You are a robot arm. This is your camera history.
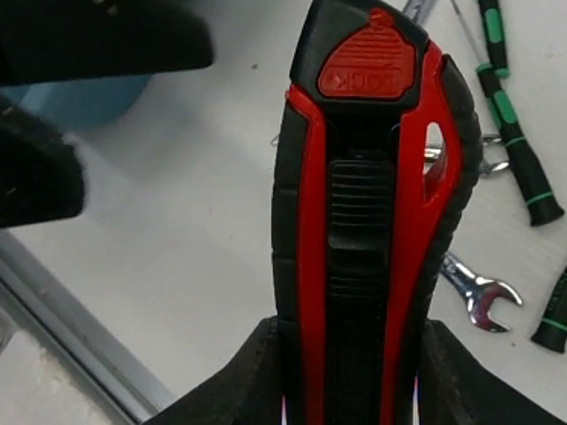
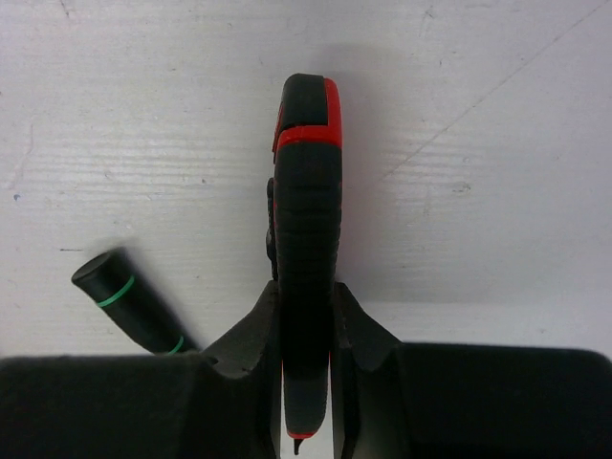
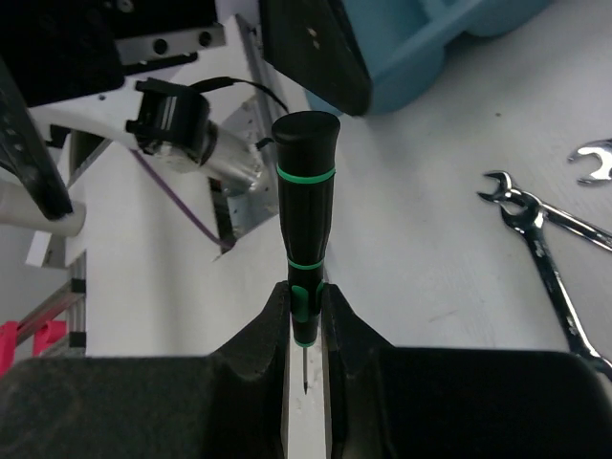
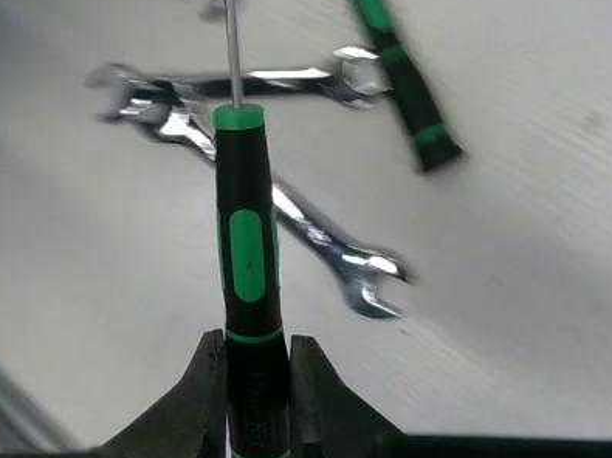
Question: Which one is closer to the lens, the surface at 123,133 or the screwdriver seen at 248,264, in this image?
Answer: screwdriver seen at 248,264

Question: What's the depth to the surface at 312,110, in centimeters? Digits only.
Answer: 26

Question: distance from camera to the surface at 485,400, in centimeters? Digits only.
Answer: 24

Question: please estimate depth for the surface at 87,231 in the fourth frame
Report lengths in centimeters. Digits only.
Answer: 31

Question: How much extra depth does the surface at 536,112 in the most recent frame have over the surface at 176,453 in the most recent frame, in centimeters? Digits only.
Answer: 16

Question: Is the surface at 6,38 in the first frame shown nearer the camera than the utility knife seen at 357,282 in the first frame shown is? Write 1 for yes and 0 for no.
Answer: 0

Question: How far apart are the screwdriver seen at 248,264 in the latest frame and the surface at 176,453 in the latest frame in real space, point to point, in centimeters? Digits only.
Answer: 6

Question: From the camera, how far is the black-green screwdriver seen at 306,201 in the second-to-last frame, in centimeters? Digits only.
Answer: 11

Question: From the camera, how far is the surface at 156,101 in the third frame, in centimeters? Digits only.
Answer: 38

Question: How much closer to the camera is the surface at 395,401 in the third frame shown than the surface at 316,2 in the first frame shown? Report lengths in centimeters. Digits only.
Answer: 7

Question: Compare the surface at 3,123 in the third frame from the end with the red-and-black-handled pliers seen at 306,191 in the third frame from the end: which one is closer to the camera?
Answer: red-and-black-handled pliers seen at 306,191 in the third frame from the end

